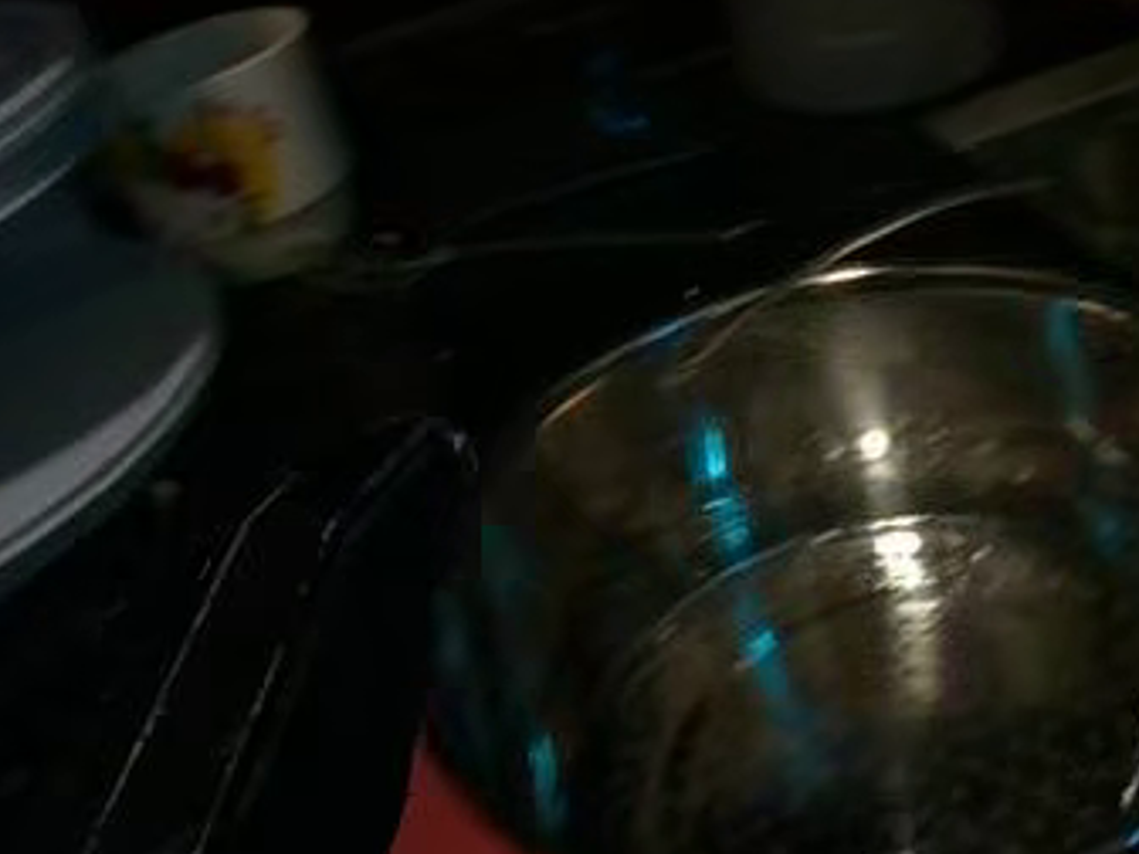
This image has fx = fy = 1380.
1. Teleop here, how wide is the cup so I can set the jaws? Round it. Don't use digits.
Eight centimetres.
